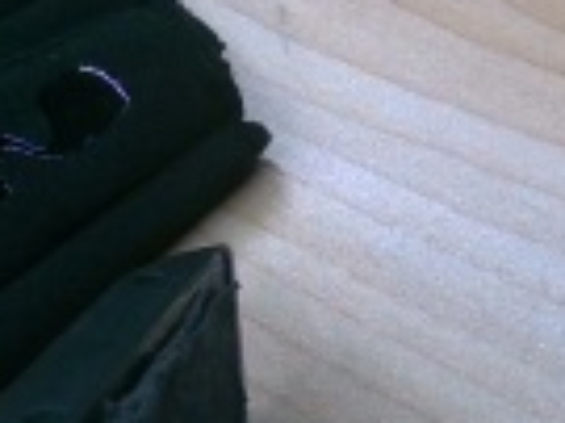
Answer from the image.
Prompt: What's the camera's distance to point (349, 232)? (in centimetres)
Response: 11.9

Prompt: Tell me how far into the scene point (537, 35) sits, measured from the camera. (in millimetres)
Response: 130

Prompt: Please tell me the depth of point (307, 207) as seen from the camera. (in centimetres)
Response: 12.2

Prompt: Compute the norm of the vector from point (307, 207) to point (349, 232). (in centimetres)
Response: 0.7

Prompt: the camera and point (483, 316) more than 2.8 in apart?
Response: Yes

